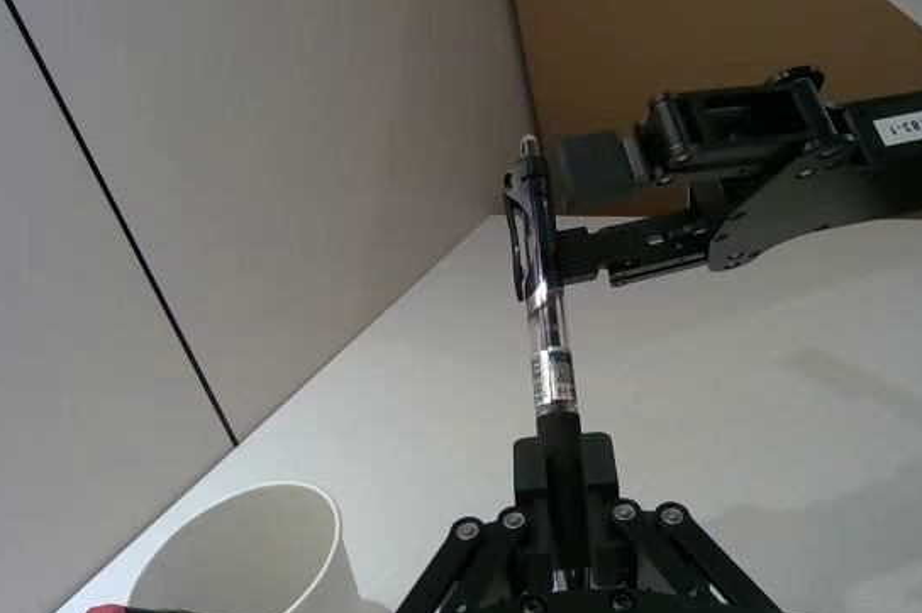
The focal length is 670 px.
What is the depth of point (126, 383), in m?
0.46
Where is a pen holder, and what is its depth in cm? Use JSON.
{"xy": [260, 556], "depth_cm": 32.0}
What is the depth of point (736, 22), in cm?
74.1
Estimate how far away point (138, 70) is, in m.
0.46
